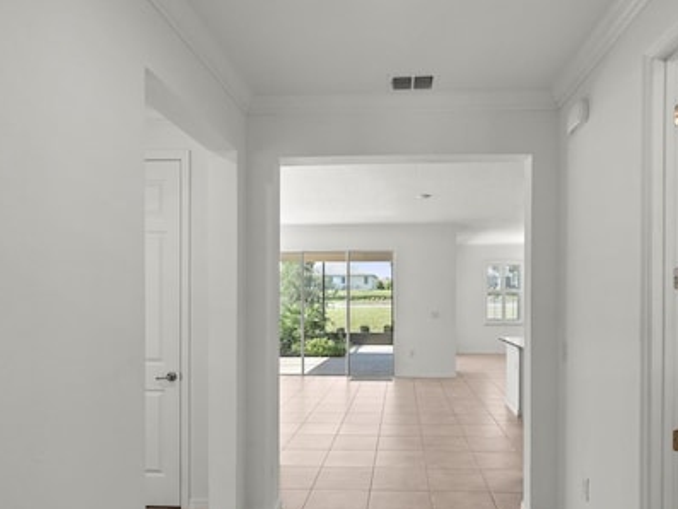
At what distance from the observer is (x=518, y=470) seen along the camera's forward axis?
3.79 m

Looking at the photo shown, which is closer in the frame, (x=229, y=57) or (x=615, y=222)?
(x=615, y=222)

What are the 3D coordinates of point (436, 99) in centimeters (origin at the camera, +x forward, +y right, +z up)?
(309, 64, 98)

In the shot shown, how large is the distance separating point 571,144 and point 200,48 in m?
2.09

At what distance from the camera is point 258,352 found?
10.3ft

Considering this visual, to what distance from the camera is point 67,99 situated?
1548mm

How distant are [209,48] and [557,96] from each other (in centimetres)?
202

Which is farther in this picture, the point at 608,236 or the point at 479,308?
the point at 479,308

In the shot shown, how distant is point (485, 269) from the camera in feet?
39.0

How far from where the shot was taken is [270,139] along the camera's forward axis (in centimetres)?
325

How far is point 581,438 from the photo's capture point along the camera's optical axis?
7.97 feet

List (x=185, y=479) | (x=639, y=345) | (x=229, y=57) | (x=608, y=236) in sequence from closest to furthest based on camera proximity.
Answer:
1. (x=639, y=345)
2. (x=608, y=236)
3. (x=229, y=57)
4. (x=185, y=479)

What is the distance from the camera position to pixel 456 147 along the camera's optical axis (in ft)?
10.1

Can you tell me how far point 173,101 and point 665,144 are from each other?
2115 millimetres

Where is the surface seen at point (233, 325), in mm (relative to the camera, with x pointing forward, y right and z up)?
(2998, -643, -453)

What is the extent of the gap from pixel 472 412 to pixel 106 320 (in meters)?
5.26

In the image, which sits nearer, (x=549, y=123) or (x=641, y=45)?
(x=641, y=45)

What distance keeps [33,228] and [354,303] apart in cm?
765

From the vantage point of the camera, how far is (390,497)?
3.33m

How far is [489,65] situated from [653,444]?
2.10 meters

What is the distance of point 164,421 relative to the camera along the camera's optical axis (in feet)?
11.2

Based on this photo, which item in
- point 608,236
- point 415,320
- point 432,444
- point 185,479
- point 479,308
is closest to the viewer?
point 608,236

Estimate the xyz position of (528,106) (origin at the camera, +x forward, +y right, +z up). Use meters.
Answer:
(3.01, 1.23, 0.94)
